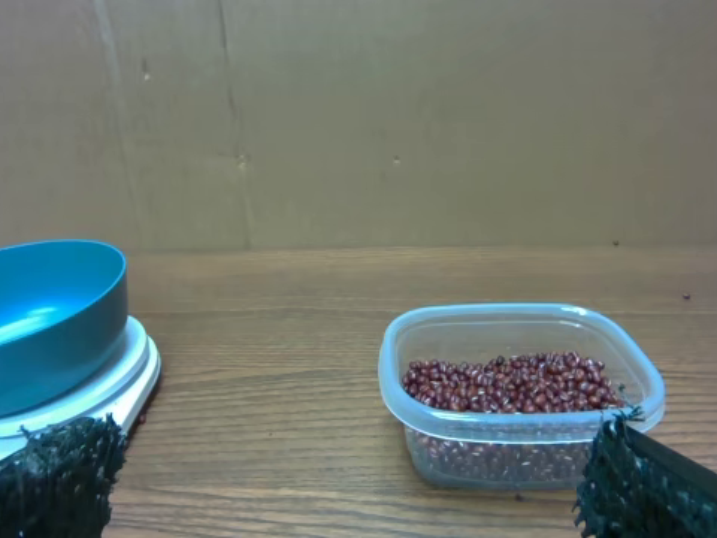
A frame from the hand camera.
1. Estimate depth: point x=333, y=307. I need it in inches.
19.7 inches
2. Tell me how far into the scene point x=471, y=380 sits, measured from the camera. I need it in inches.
12.8 inches
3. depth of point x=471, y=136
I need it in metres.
0.575 metres
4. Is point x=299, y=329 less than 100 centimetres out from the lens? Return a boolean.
True
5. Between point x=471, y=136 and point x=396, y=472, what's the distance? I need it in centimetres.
40.5 centimetres
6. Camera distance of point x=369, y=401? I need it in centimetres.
37.2 centimetres
